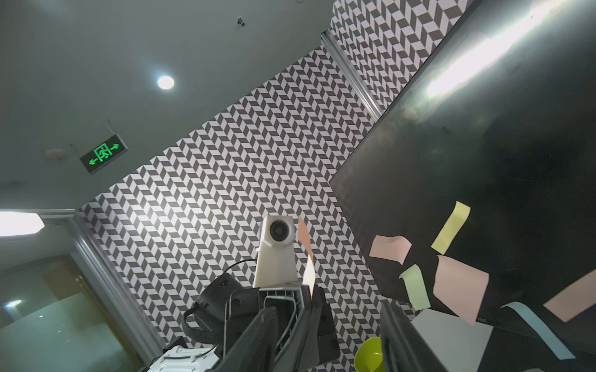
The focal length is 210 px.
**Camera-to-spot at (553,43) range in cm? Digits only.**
16.3

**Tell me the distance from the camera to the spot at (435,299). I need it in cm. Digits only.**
37.7

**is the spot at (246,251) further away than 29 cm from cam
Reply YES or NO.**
YES

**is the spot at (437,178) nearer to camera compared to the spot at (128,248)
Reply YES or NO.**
YES

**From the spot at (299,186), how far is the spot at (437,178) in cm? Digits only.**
46.5

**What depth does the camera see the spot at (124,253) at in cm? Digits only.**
65.9

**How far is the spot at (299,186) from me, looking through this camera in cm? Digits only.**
70.4

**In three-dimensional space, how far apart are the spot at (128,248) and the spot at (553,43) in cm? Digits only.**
95.8

